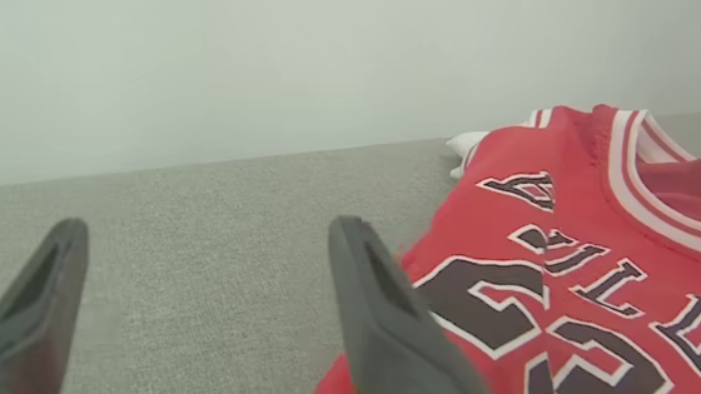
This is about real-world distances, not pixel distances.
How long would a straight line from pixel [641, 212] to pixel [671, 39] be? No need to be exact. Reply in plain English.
It's about 519 mm.
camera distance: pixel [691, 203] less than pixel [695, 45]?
yes
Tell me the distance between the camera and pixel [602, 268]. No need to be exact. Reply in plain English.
313 mm.
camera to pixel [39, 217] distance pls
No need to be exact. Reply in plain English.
351 mm or so.
